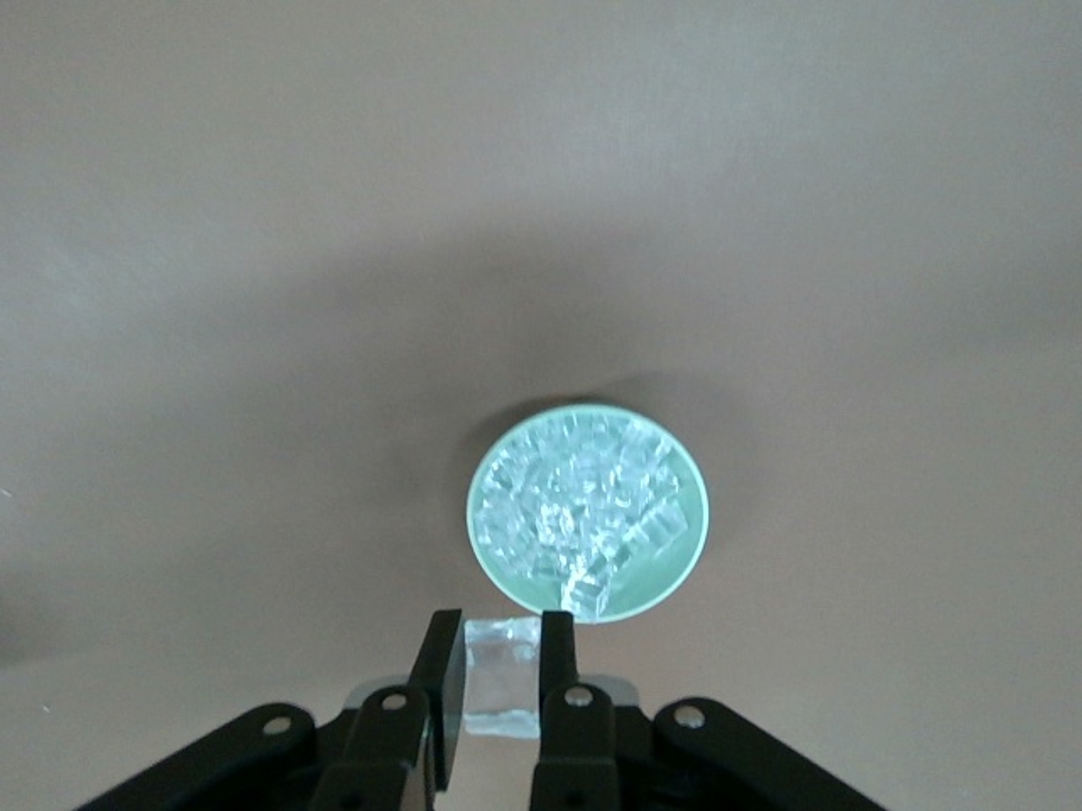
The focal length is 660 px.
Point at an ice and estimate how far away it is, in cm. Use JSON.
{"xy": [501, 646], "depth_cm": 17.3}
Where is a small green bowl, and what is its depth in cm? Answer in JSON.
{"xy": [651, 578], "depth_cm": 38.0}
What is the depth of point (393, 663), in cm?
46.2
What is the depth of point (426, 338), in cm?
38.7
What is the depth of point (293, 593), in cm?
44.7
